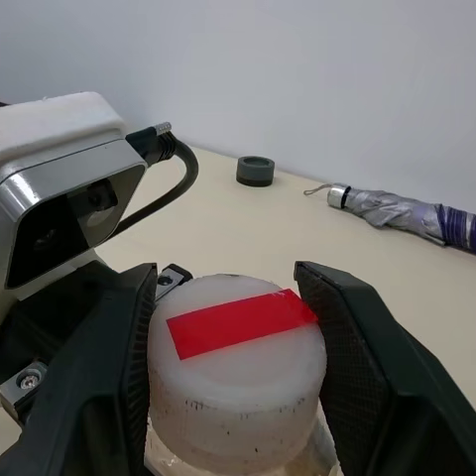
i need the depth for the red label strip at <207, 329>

8.3 cm.

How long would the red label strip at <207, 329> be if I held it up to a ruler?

3.0 cm.

